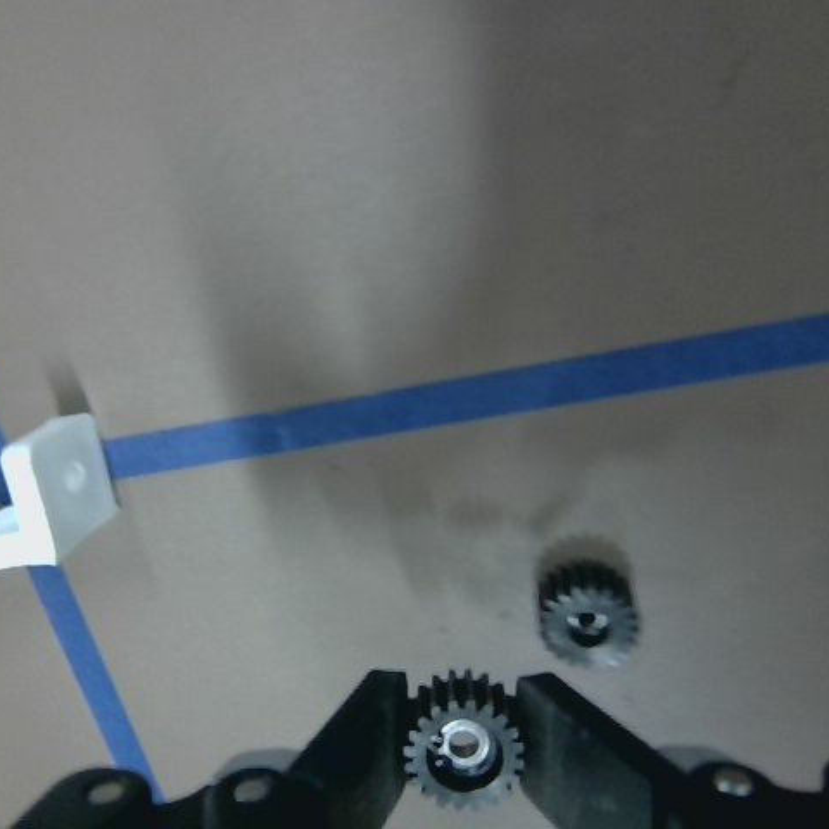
From the hand's current position, the bearing gear at pixel column 586, row 605 is to the right.
In the gripper's forward direction, the gap from the tips to the bearing gear at pixel column 586, row 605 measures 1.8 cm.
